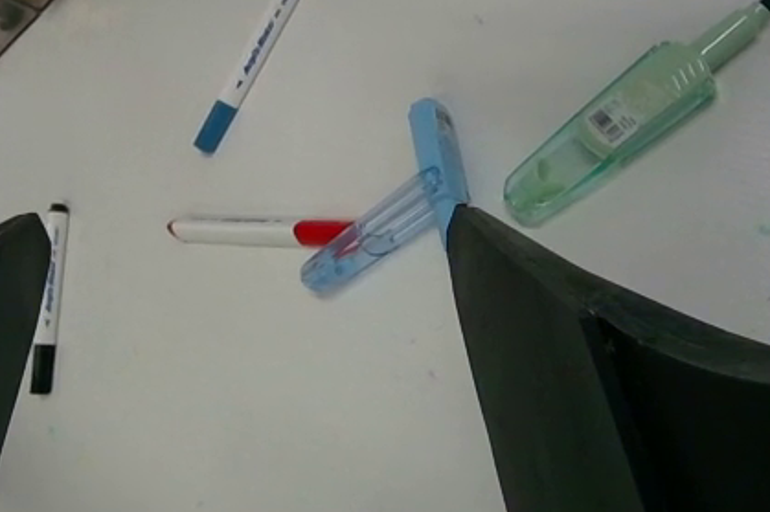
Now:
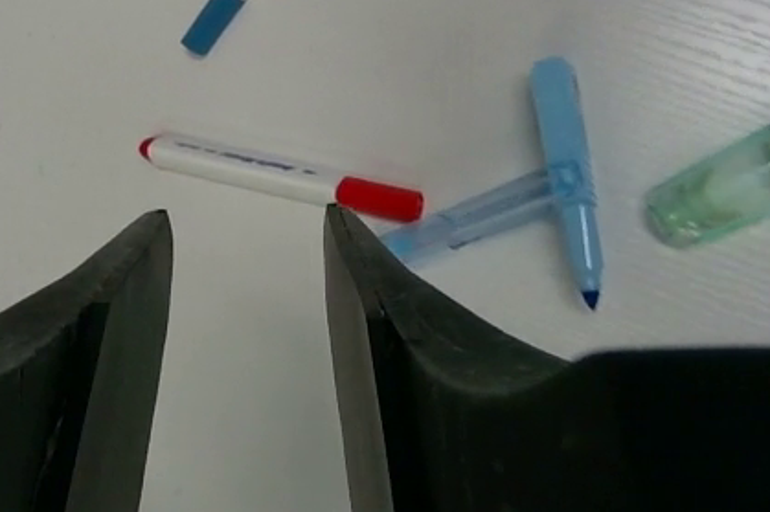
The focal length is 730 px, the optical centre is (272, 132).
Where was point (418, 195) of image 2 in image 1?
[351, 223]
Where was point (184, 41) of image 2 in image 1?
[196, 144]
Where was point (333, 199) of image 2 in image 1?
[293, 238]
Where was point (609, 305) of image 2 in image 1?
hidden
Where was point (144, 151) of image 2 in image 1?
[170, 229]
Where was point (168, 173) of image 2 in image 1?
[189, 244]
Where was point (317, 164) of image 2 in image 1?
[285, 215]
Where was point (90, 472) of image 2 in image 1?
on the gripper
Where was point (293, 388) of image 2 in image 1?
[277, 396]
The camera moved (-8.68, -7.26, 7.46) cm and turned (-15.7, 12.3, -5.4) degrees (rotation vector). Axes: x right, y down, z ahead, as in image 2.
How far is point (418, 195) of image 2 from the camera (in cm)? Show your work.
In image 1: (351, 223)
Lens distortion: small
Corrected for the turn = (351, 223) rotated by (15.7, -12.3, 5.4) degrees = (194, 21)
Disparity in x = 194 - 418 = -224 px
Pixels from centre = 194 - 272 = -78 px
Depth = (focal length * move right - pixels from centre * move ahead) / disparity = (730 * (-8.68) - (-78) * 7.46) / (-224) = (-6336.4 - (-581.88)) / (-224) = -5754.52 / (-224) = 25.7 cm
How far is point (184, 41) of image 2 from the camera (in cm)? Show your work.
In image 1: (196, 144)
Lens distortion: small
Corrected for the turn = (196, 144) rotated by (15.7, -12.3, 5.4) degrees = (34, -81)
Disparity in x = 34 - 184 = -150 px
Pixels from centre = 34 - 272 = -238 px
Depth = (focal length * move right - pixels from centre * move ahead) / disparity = (730 * (-8.68) - (-238) * 7.46) / (-150) = (-6336.4 - (-1775.48)) / (-150) = -4560.92 / (-150) = 30.4 cm
